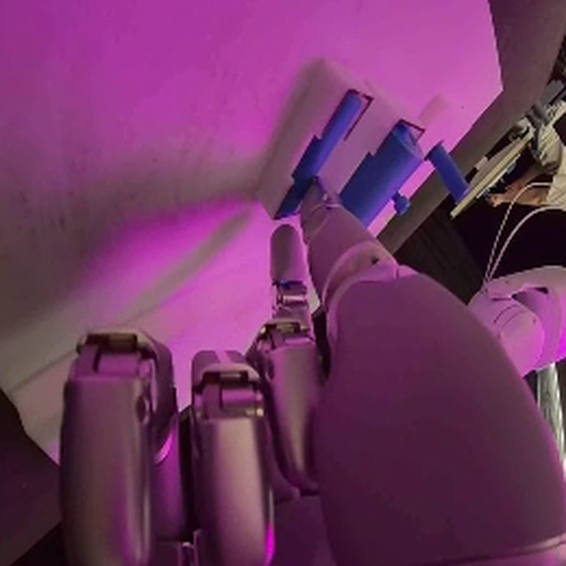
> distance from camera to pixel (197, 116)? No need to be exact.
Along the camera's viewing axis, pixel (197, 116) is 76 mm out.
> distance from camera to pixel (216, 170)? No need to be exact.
Along the camera's viewing axis, pixel (216, 170) is 97 mm out.
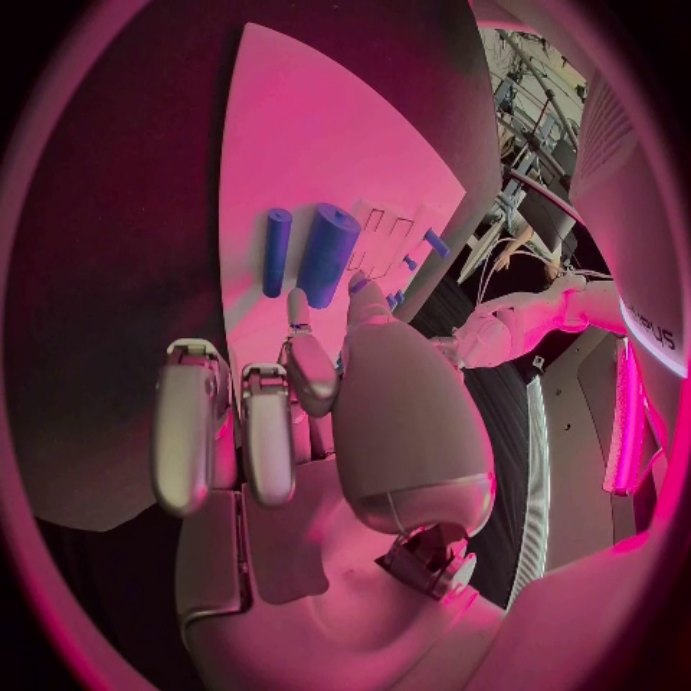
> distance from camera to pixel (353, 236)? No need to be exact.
Along the camera's viewing axis, pixel (353, 236) is 118 mm out.
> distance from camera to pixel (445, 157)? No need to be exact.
Along the camera's viewing axis, pixel (445, 157) is 169 mm out.
